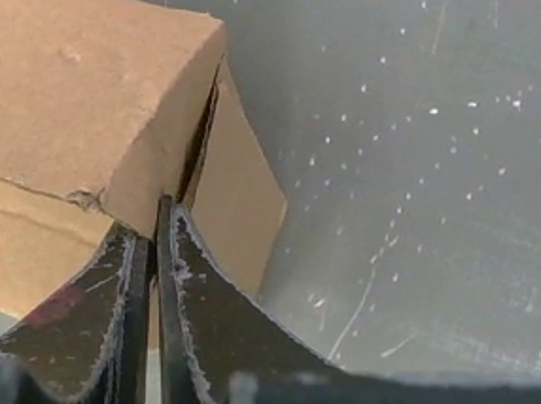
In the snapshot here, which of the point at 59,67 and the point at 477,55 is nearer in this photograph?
the point at 59,67

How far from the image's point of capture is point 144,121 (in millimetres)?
134

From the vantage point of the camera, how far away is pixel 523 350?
317 millimetres

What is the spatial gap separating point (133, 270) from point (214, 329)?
25 millimetres

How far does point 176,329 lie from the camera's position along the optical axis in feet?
0.290

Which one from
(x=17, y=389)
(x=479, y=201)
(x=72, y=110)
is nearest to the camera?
(x=17, y=389)

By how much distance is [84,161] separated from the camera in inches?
5.01

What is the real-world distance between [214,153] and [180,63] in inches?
1.23

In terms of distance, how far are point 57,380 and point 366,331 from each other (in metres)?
0.264

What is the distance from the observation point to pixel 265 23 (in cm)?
33.6

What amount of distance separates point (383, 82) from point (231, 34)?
0.072 metres

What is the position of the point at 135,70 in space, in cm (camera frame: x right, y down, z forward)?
(-2.6, -2.6, 14.1)

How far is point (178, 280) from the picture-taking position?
0.342ft

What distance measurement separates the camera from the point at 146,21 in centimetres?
15.0

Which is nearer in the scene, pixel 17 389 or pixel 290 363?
pixel 17 389

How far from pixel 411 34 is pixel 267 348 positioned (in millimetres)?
267

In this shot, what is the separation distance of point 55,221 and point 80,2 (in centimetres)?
4.8

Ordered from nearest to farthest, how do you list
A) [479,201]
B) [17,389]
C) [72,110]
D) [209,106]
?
[17,389] < [72,110] < [209,106] < [479,201]

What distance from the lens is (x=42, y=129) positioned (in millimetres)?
131

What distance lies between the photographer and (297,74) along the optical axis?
0.334m

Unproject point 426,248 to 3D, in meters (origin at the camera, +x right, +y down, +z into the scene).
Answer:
(0.064, 0.018, 0.323)

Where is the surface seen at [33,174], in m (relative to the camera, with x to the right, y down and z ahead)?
(-0.041, -0.005, 0.125)
